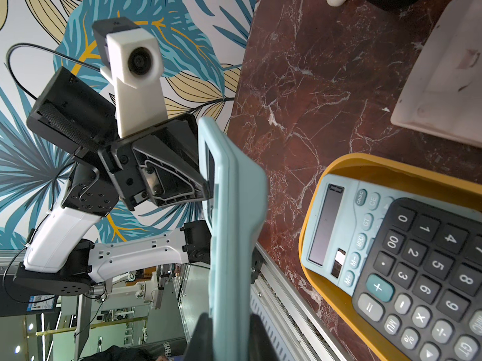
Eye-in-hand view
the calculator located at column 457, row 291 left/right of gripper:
right
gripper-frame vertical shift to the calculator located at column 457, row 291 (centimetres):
down 4.6
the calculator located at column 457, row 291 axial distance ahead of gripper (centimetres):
6.0
